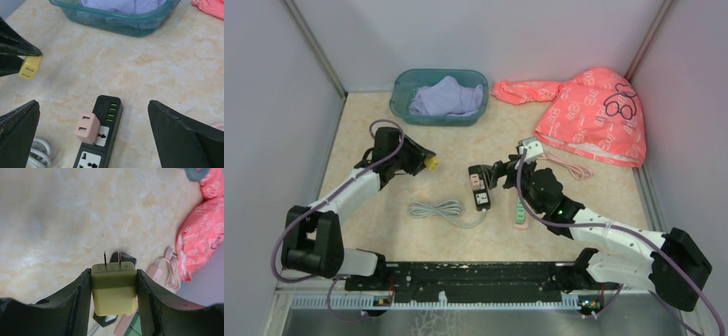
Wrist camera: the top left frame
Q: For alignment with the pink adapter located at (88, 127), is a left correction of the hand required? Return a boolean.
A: true
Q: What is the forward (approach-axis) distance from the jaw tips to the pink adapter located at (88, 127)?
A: ~4.2 centimeters
